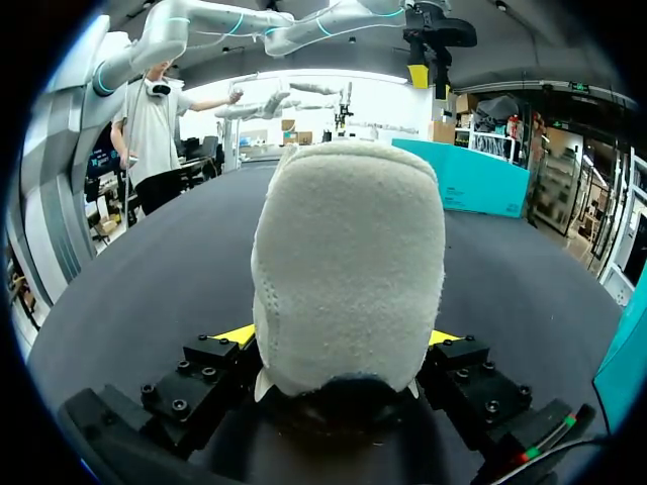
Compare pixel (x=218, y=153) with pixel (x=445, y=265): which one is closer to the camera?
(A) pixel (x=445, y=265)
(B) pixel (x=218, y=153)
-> (A) pixel (x=445, y=265)
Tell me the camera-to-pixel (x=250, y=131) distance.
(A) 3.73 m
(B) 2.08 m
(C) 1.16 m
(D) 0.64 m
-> (A) 3.73 m
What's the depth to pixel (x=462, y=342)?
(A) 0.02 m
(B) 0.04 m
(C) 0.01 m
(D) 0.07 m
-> (D) 0.07 m
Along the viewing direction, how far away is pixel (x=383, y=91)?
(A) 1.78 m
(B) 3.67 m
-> (B) 3.67 m
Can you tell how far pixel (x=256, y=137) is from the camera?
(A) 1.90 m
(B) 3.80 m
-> (B) 3.80 m
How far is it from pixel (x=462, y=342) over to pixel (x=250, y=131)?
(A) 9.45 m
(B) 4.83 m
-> (B) 4.83 m
